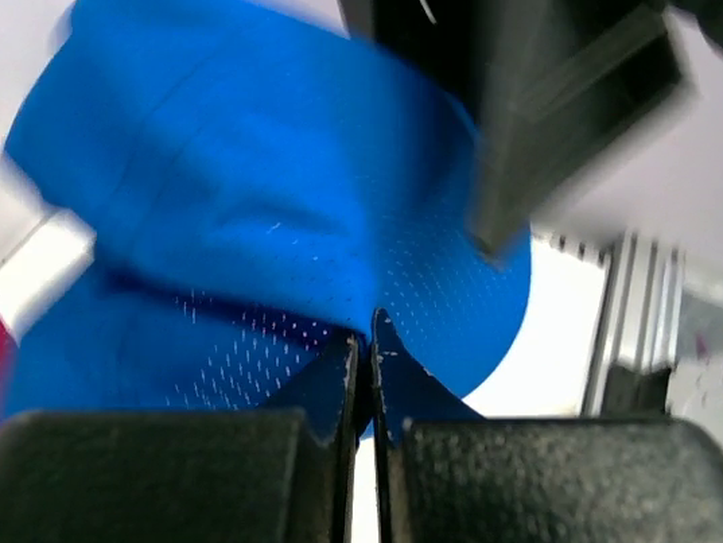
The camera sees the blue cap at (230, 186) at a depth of 13.0 cm.
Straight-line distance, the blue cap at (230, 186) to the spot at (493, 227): 6.6 cm.
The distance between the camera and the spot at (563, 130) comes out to 14.5 cm.
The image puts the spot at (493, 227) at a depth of 13.1 cm.
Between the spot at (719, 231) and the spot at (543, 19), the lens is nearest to the spot at (543, 19).
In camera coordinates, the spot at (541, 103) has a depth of 14.2 cm.
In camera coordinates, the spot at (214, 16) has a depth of 13.8 cm.
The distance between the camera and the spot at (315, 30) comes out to 14.4 cm.
